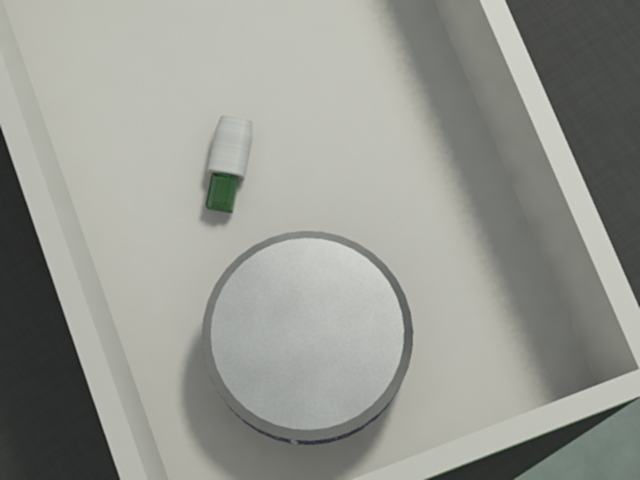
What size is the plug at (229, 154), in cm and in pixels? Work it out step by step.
Actual span ~ 4.2 cm
Edges: (218, 210), (237, 117)
Apparent span = sqrt((237 - 218)**2 + (210 - 117)**2) = 95 px
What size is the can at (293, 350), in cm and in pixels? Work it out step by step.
Actual span ~ 8.4 cm
Edges: (233, 411), (382, 262)
Apparent span = sqrt((382 - 233)**2 + (411 - 262)**2) = 211 px
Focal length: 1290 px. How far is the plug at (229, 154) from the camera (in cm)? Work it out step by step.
Distance = focal length * actual span / apparent span = 1290 * 4.2 / 95 = 57.0 cm
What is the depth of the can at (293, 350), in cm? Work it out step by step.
Distance = focal length * actual span / apparent span = 1290 * 8.4 / 211 = 51.4 cm
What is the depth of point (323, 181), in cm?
56.4
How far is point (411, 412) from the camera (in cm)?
54.3
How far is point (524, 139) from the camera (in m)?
0.516
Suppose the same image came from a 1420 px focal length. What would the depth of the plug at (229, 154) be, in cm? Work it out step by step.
Distance = focal length * actual span / apparent span = 1420 * 4.2 / 95 = 62.8 cm
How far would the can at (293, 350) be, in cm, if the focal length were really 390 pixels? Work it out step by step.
Distance = focal length * actual span / apparent span = 390 * 8.4 / 211 = 15.5 cm
